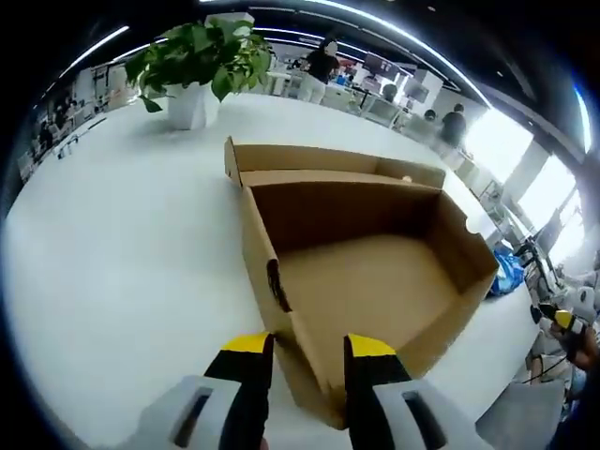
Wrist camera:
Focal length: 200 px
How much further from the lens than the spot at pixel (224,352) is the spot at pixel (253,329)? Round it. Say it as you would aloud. Eight centimetres
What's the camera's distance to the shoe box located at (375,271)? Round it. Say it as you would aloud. Twenty-three centimetres
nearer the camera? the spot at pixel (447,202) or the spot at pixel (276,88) The spot at pixel (447,202)
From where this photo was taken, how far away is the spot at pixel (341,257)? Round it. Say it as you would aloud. Twenty-three centimetres
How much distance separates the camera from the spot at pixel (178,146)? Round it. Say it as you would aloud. Thirty centimetres
